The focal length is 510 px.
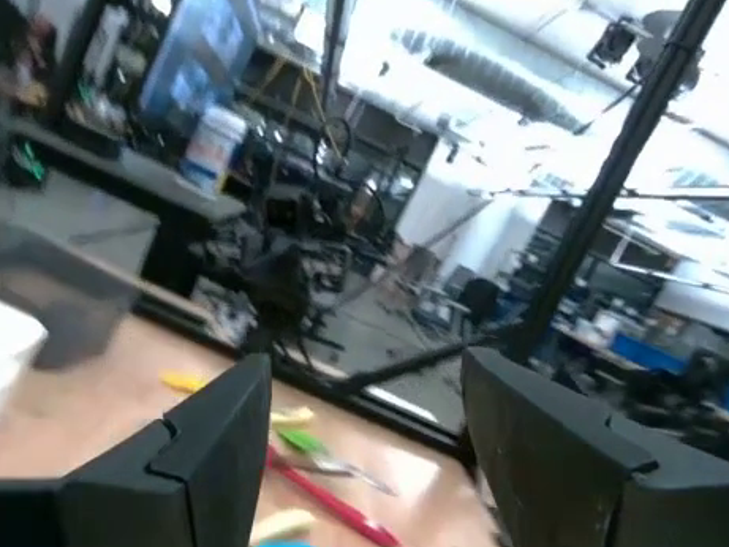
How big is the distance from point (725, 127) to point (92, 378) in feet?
15.58

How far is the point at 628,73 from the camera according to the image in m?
3.89

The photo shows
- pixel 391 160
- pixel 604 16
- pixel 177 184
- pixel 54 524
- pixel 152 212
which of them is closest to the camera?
pixel 54 524

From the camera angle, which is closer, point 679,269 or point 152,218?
point 152,218

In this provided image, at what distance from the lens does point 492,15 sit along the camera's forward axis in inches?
158.34

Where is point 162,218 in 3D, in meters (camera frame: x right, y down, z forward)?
(-0.435, -0.117, 1.062)

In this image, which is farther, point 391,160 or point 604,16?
point 391,160

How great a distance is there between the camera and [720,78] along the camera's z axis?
3754mm

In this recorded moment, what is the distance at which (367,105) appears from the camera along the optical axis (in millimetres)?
4829

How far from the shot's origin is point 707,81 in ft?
12.50

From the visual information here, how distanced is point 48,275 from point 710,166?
15.016 feet

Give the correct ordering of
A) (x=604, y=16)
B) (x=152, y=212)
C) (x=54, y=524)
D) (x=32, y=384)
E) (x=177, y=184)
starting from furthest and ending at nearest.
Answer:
(x=604, y=16) → (x=177, y=184) → (x=152, y=212) → (x=32, y=384) → (x=54, y=524)

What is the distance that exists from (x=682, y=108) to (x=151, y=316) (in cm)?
447.0

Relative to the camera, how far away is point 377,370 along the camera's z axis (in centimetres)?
77.7

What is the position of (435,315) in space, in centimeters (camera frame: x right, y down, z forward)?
(67.8, 41.0, 508.9)

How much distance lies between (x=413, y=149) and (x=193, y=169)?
3.96m

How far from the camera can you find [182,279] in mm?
1072

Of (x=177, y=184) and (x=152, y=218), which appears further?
(x=177, y=184)

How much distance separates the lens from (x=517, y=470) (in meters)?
0.09

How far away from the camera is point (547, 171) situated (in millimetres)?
5126

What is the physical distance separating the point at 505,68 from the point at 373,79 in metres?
1.15

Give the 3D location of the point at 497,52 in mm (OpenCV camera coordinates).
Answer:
(1087, -1829, 4372)

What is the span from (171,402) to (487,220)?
16.019 ft
